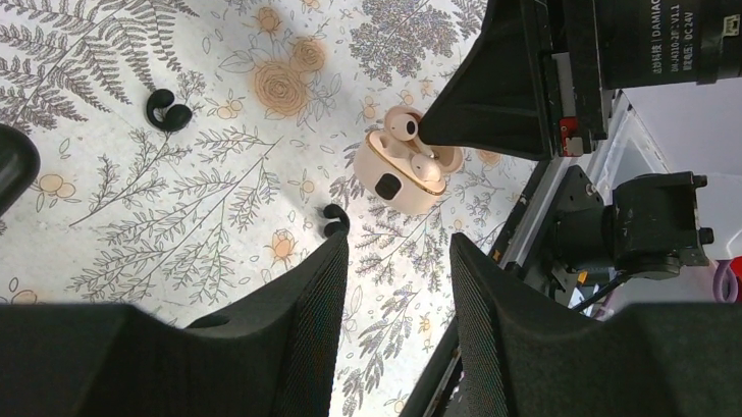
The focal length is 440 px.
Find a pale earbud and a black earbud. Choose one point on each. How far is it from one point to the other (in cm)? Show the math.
Pale earbud: pixel (424, 165), depth ≈ 24.2 cm
Black earbud: pixel (177, 114), depth ≈ 27.1 cm
Offset in the image plane ≈ 15.6 cm
Depth offset = 27.1 − 24.2 = 2.9 cm
Total distance = √(offset in the image plane² + depth offset²) = √(15.6² + 2.9²) = 15.9 cm
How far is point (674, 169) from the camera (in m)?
0.713
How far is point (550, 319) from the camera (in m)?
0.074
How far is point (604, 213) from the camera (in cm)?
43.0
